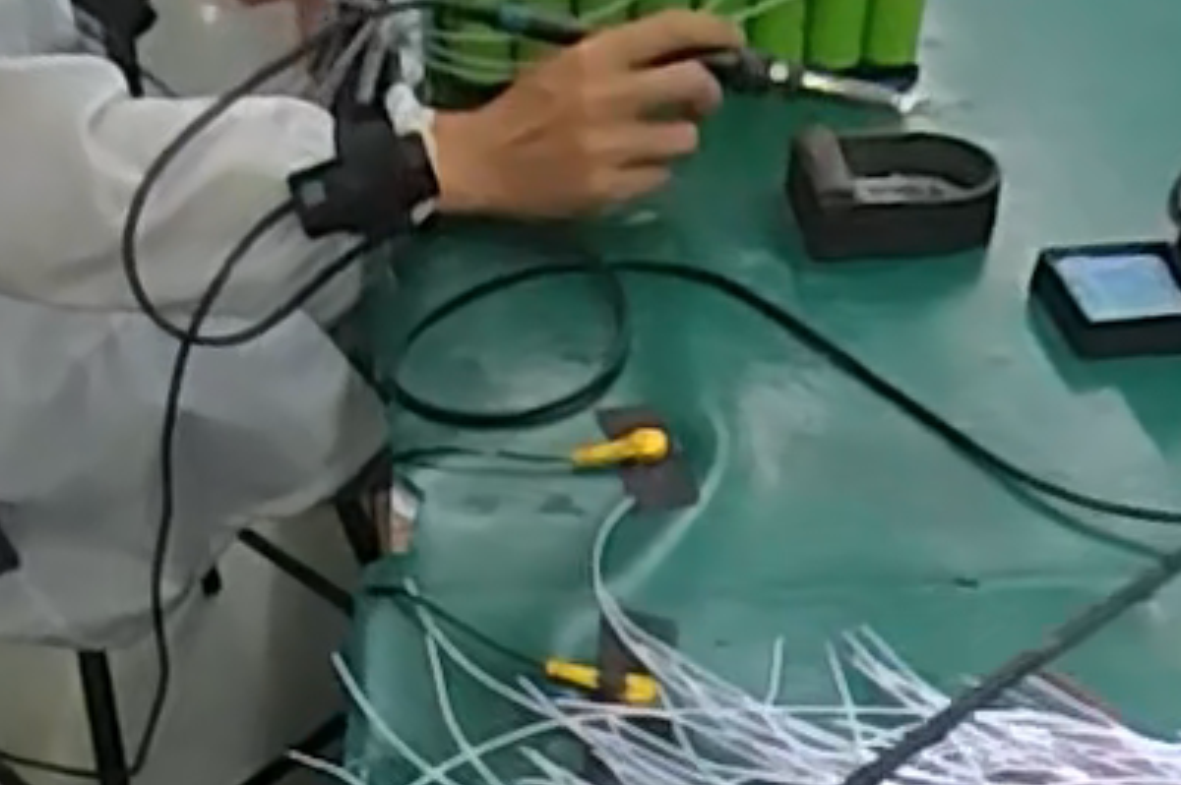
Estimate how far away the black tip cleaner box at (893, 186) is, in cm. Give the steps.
Endpoints: (785, 194), (1000, 194)
Physical size: about 11.2 cm
Apparent size = 1000 - 785 = 215 px
Focal length: about 1790 px
Depth = focal length * physical size / apparent size = 1790 * 11.2 / 215 = 93.2 cm
